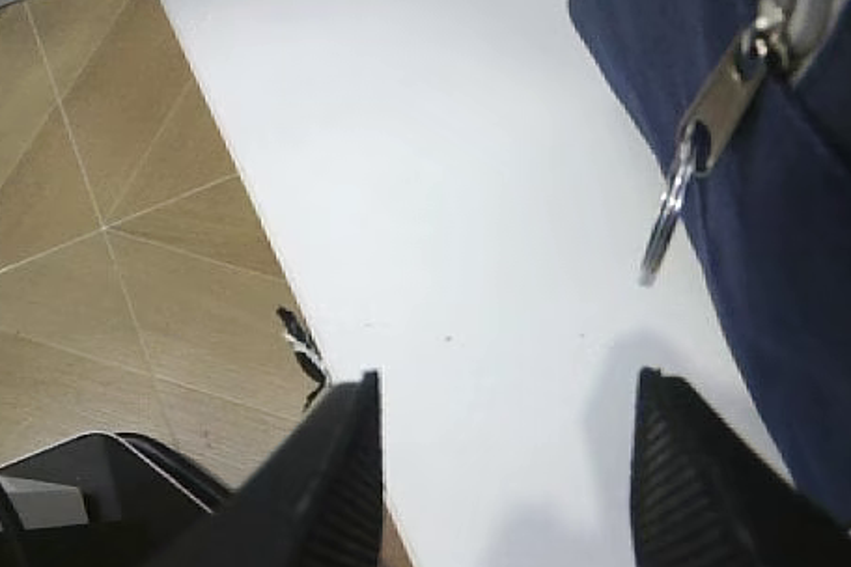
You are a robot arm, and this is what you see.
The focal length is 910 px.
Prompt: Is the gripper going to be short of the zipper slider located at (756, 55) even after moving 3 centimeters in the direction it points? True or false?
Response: False.

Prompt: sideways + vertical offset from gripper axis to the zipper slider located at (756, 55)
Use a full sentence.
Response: The alignment correction needed for the zipper slider located at (756, 55) in the end effector's frame is 3.4 centimeters right and 4.6 centimeters up.

